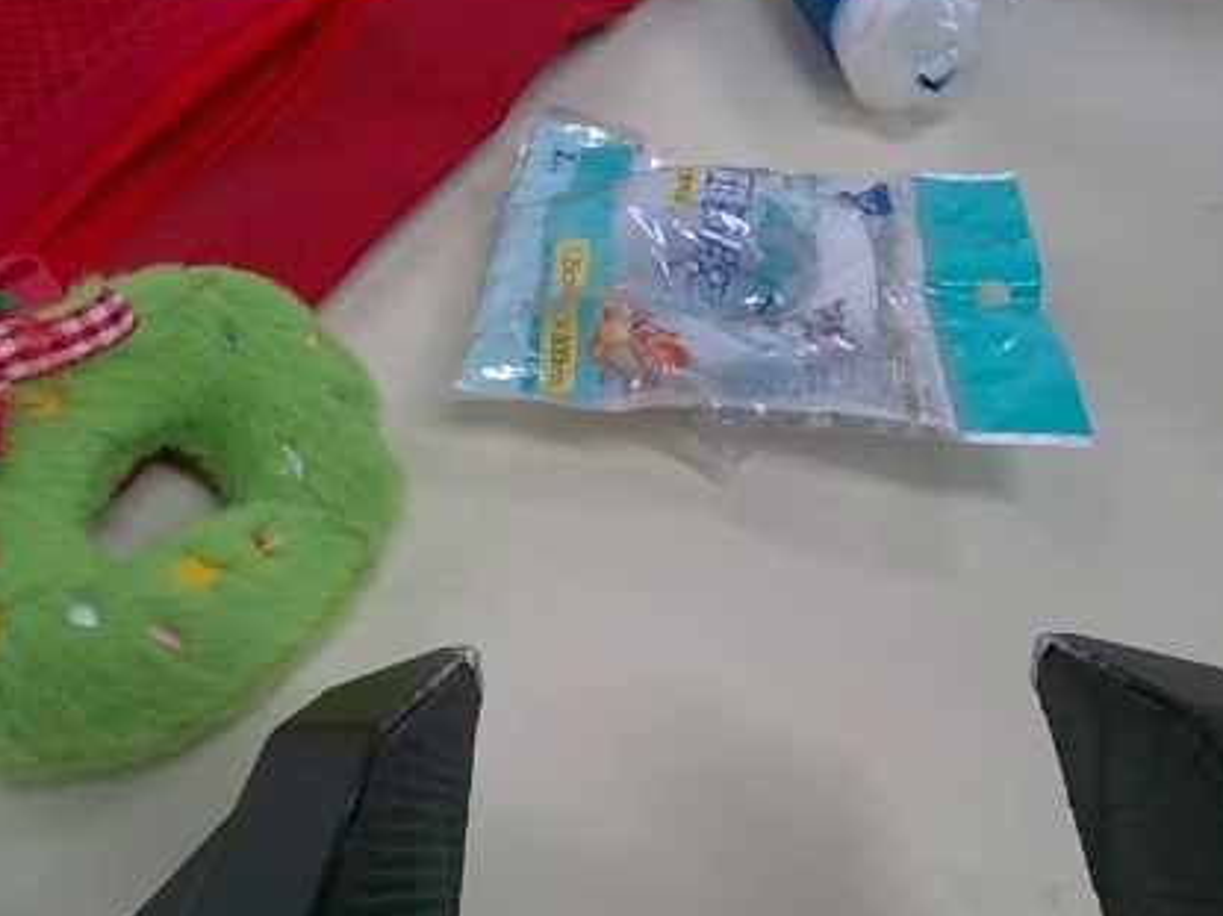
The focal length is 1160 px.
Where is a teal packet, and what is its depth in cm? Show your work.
Location: (726, 290)
Endpoints: (492, 252), (1037, 308)
Span in pixels = sqrt((1037 - 492)^2 + (308 - 252)^2) = 548 px
Real span: about 8.9 cm
Depth = focal length * real span / span in pixels = 1160 * 8.9 / 548 = 18.8 cm
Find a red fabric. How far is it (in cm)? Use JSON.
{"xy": [116, 66], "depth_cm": 19.4}
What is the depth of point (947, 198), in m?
0.204
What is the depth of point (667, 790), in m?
0.140
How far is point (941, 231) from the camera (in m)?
0.200
